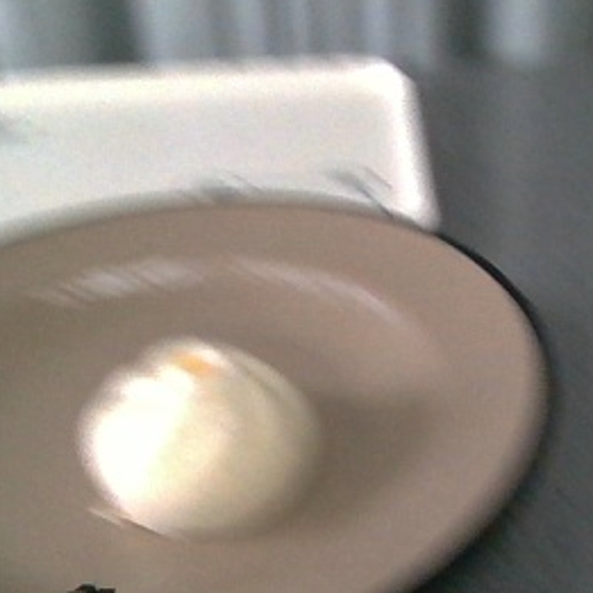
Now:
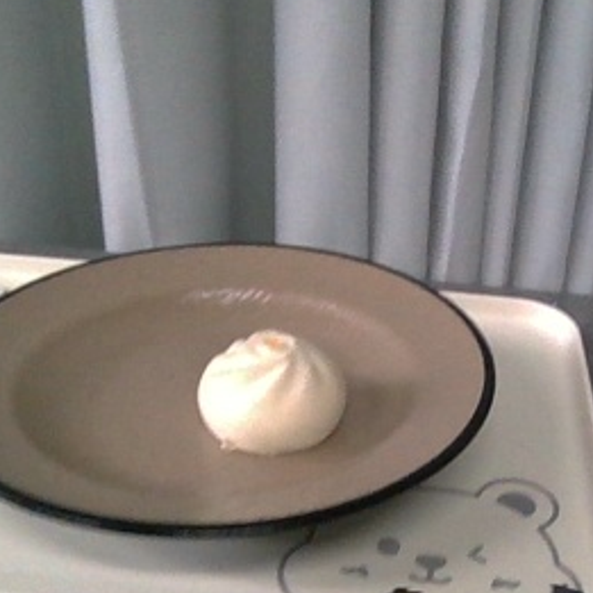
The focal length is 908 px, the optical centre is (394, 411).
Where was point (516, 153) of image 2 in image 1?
out of view
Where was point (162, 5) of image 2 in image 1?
out of view
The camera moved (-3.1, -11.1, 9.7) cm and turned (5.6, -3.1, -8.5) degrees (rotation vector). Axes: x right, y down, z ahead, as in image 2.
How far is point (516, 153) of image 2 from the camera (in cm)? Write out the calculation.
In image 1: out of view, so can't triangulate
Depth by eye ≈ 52.4 cm
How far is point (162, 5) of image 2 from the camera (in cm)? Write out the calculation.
In image 1: out of view, so can't triangulate
Depth by eye ≈ 49.6 cm
